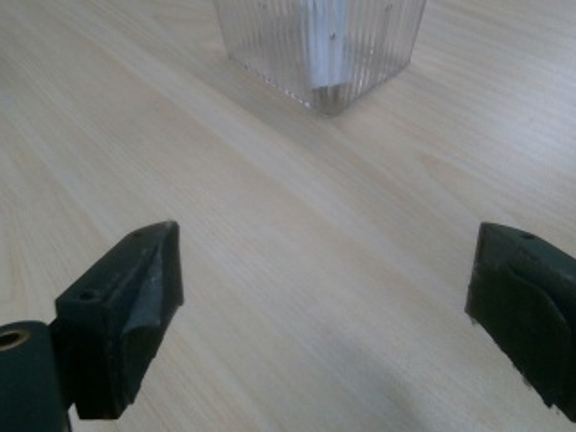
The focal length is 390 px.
### Give the depth of the surface at x=526, y=81 relative to the camera. Measure in centimeters. No need to be exact. Write numbers in words.
twenty-four centimetres

### What is the range offset of the surface at x=256, y=121 behind the toothbrush handle at x=326, y=35 (centimeters)? No need to be exact. Write numbers in words.
five centimetres

### Is the surface at x=504, y=31 or is the surface at x=564, y=150 the farther one from the camera?
the surface at x=504, y=31

### Camera distance of the surface at x=114, y=123 (centimeters)? No need to be exact. Write numbers in words.
twenty-four centimetres

### How far apart are the surface at x=114, y=123 and the toothbrush handle at x=326, y=35 in real space, point to point (centimeters)? No need to be exact. Write numbers in words.
fourteen centimetres

### the depth at the surface at x=204, y=125 (centimeters)? No need to be exact. Write numbers in words.
twenty-three centimetres

### From where this photo was taken, how far away is the surface at x=470, y=152 (centimeters)? No need to be exact. Write numbers in words.
twenty-one centimetres

### how far apart the surface at x=504, y=31 and the surface at x=204, y=125
Measure in centimeters. No need to be exact. Write numbers in words.
twenty-two centimetres

